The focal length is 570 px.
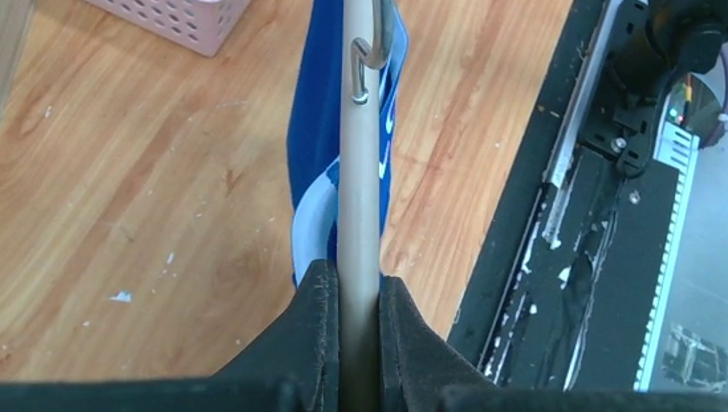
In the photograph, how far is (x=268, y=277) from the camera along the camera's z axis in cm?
42.4

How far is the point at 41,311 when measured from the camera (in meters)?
0.39

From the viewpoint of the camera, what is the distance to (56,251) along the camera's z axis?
40.2cm

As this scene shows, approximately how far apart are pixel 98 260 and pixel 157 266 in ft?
0.13

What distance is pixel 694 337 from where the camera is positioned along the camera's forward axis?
0.47 meters

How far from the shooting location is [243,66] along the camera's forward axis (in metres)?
0.49

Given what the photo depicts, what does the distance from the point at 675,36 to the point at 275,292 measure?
37.7 centimetres

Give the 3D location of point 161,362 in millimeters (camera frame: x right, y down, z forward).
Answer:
(-138, 106, 388)

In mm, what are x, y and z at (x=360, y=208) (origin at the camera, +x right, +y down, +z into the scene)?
(-1, 1, 136)

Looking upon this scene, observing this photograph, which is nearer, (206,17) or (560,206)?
(206,17)

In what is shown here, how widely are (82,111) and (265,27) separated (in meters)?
0.17

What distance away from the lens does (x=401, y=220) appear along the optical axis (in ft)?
1.52

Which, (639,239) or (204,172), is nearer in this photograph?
(204,172)

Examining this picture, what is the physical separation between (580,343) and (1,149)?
1.522ft

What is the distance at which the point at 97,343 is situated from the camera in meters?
0.39

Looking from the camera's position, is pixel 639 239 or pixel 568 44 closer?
pixel 639 239

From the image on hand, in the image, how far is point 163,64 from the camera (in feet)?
1.55
